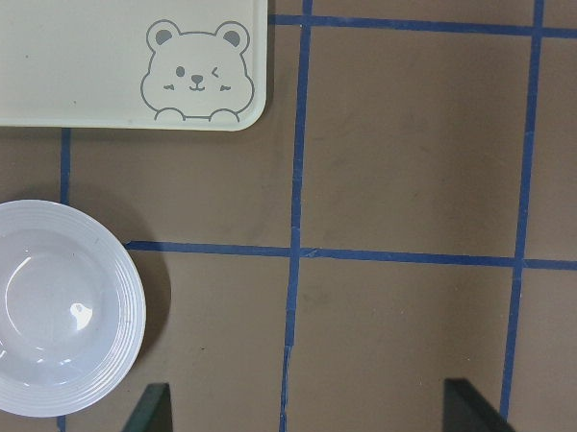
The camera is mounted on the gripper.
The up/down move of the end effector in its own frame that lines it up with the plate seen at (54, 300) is 0.046 m down.
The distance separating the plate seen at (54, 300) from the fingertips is 0.401 m.
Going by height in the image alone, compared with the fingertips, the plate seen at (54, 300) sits higher.
